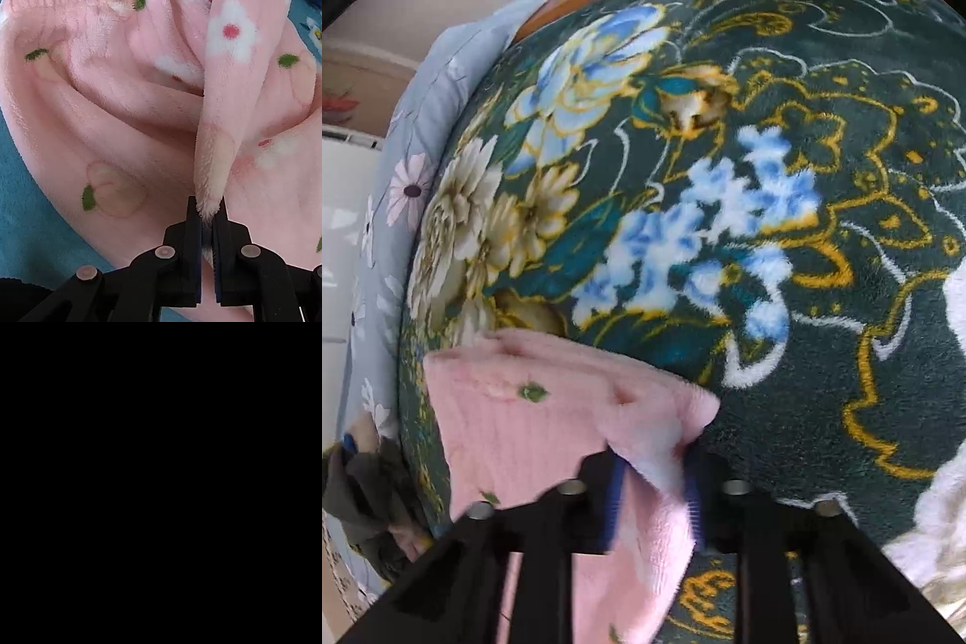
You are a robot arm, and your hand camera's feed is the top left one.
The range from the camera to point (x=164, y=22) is 15.0 cm.
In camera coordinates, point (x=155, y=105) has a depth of 15.5 cm.
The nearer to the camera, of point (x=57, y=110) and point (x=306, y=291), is point (x=306, y=291).
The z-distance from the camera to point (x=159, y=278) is 7.3 cm.
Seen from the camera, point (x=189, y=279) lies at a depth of 7.3 cm.
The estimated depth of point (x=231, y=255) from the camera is 8.0 cm.
